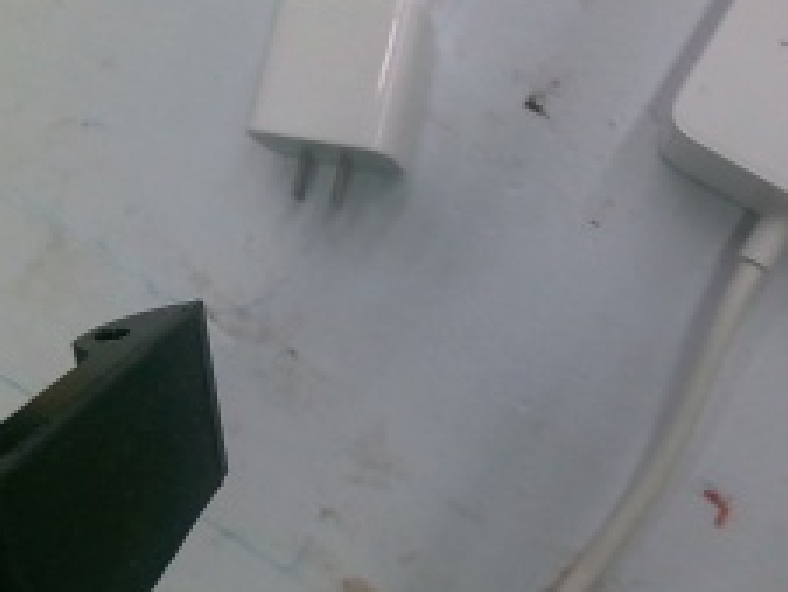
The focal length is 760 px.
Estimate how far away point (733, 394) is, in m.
0.23
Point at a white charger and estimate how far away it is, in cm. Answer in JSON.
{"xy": [341, 103], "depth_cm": 22.3}
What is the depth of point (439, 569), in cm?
23.1
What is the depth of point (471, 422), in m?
0.23
